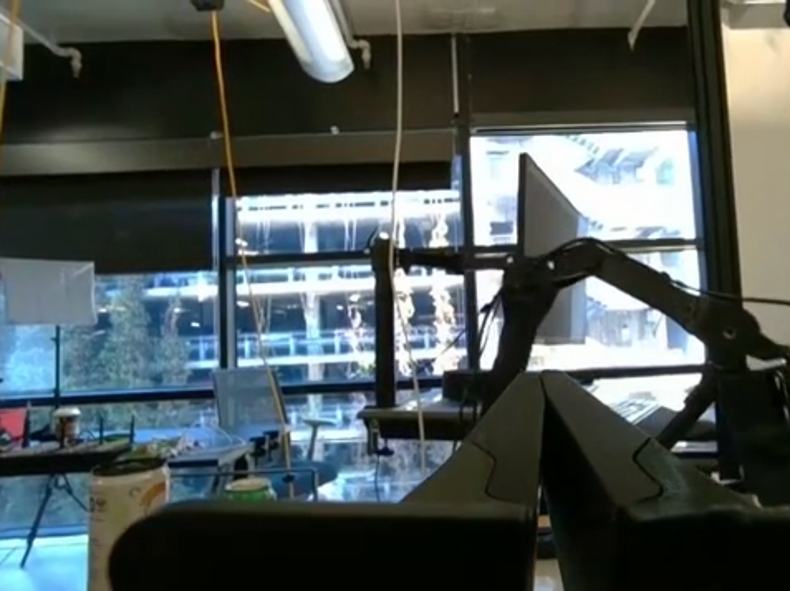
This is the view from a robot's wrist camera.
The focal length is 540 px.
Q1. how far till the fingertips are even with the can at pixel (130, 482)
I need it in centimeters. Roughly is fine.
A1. about 25 cm

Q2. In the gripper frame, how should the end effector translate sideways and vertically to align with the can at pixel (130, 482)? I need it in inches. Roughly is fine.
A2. left 11 in; down 9 in

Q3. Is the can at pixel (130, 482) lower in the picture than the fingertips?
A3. yes

